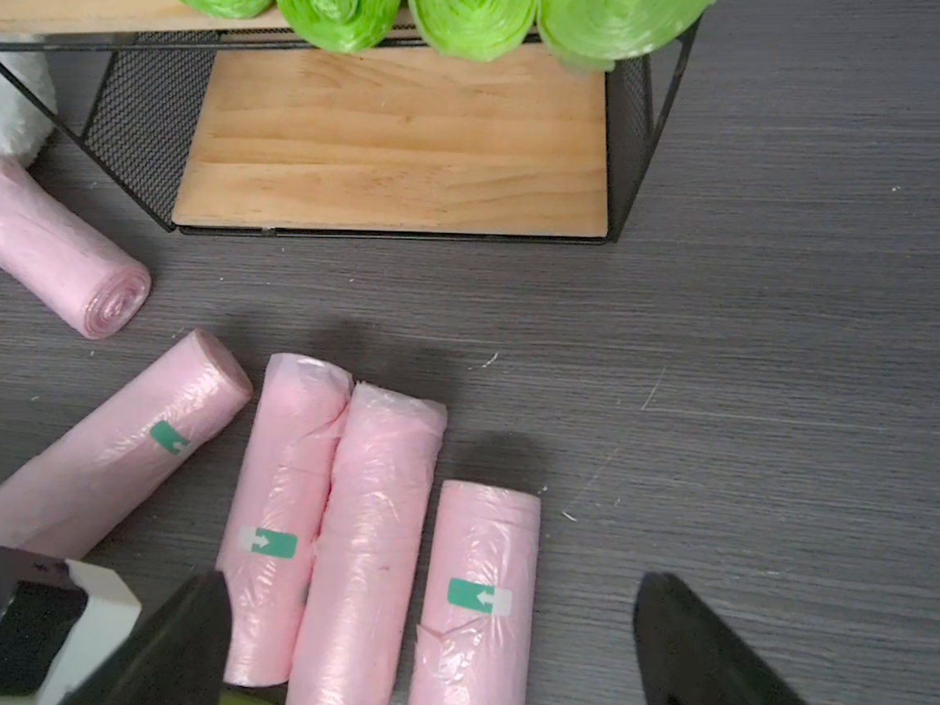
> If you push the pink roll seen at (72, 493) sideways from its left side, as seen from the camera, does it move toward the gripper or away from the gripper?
toward the gripper
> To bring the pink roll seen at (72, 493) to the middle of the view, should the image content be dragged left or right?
right
